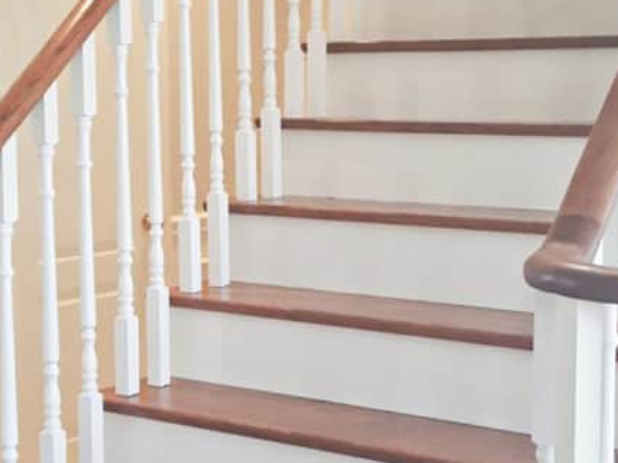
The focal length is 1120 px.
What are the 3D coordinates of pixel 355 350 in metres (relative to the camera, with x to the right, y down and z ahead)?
(0.11, 0.27, 2.54)

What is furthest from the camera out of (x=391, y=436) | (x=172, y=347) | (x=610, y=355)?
(x=172, y=347)

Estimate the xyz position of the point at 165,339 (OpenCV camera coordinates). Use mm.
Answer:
(-351, 264, 2740)

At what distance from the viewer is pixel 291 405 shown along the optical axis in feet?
8.38

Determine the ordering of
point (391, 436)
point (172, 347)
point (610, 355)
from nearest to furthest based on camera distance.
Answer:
point (610, 355), point (391, 436), point (172, 347)

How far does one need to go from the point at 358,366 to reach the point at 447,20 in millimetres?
1319

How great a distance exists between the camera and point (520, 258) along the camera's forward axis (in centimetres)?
257

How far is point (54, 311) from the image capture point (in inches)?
95.8

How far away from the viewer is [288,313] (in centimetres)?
262

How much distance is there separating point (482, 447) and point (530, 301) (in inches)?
17.6

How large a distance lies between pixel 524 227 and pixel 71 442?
2039mm

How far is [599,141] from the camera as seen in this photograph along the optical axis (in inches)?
59.4

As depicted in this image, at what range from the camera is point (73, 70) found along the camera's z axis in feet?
8.06

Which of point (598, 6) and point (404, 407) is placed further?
point (598, 6)

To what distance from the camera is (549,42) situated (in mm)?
2973

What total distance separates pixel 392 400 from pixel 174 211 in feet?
6.69

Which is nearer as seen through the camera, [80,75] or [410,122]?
[80,75]

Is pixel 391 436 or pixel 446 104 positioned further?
pixel 446 104

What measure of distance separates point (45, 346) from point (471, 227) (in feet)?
3.28

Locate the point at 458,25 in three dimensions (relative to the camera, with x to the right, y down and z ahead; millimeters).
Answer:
(450, -623, 3393)

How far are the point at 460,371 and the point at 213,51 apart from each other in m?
1.05

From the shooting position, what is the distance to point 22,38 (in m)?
3.53

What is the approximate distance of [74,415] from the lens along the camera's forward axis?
392 cm
